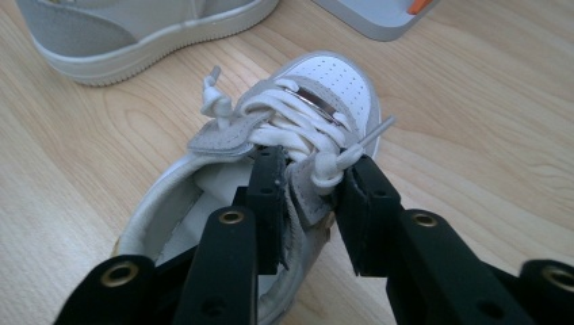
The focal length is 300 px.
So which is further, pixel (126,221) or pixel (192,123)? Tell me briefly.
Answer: Pixel (192,123), I'd say.
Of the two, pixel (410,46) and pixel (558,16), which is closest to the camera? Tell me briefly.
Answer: Looks like pixel (410,46).
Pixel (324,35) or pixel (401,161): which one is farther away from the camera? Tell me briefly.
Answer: Pixel (324,35), I'd say.
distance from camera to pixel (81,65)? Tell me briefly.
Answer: Depth: 6.2 inches.
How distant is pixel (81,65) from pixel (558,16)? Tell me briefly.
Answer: roughly 14.1 inches
